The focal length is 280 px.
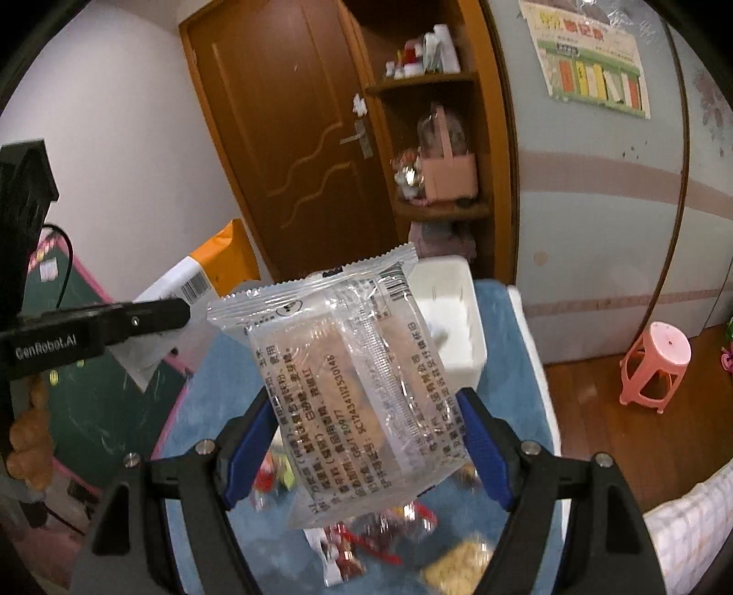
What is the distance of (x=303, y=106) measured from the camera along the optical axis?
1.039 metres

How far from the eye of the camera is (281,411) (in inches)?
3.81

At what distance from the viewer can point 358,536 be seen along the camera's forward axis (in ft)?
0.812

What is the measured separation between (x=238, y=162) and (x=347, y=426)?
5.314 ft

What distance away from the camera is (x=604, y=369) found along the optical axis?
0.927 meters

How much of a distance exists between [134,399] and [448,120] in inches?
47.50

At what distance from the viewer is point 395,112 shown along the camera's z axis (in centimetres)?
99.7

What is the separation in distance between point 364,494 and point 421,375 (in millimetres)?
51

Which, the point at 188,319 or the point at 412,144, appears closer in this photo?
the point at 188,319

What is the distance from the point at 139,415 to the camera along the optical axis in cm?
54.9

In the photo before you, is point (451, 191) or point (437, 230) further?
point (437, 230)

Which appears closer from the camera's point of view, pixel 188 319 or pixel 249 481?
pixel 249 481

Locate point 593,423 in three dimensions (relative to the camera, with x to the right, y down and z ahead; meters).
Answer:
(0.909, 0.437, 0.789)

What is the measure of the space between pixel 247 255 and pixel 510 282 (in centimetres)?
82.5

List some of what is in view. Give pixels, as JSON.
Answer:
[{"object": "pink stool", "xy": [655, 366]}]

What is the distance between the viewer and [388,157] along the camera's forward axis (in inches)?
45.52

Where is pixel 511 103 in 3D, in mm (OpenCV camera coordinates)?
(351, -512, 464)

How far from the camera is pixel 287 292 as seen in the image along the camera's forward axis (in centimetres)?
11.6
